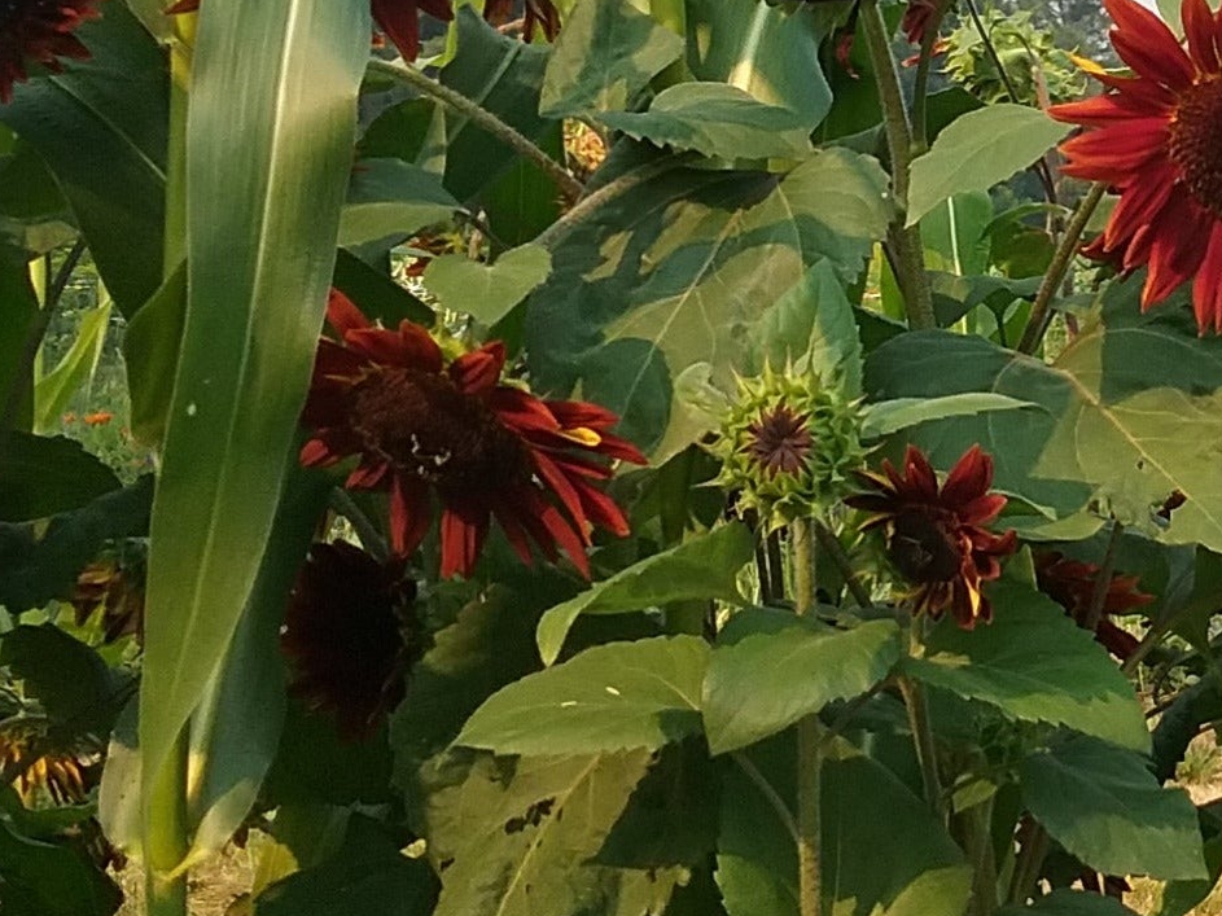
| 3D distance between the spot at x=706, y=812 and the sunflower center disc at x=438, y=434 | 15.4cm. |
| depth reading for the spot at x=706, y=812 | 114.8cm. |
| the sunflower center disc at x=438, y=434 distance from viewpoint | 111.0cm. |
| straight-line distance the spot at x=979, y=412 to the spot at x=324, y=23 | 23.3cm. |
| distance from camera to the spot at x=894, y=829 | 113.0cm. |
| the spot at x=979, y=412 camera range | 110.9cm. |
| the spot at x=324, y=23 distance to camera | 107.2cm. |
